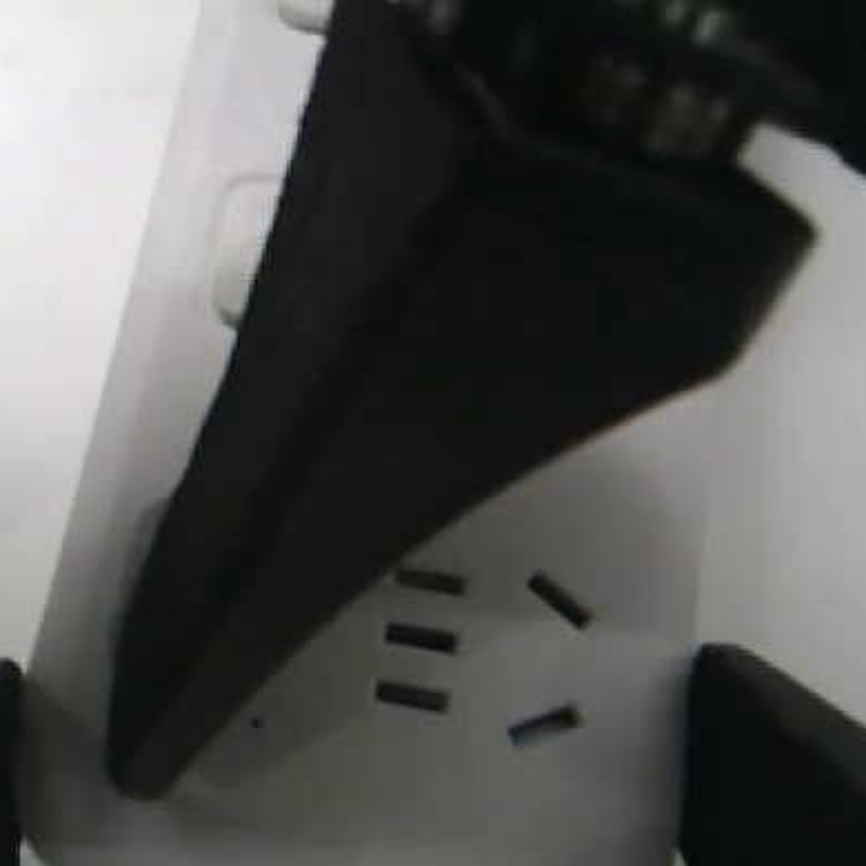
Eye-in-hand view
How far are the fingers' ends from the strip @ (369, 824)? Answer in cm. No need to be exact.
1
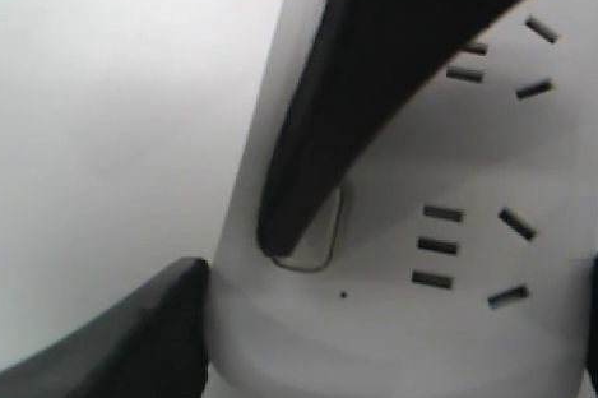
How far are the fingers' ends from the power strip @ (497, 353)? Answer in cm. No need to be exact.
2
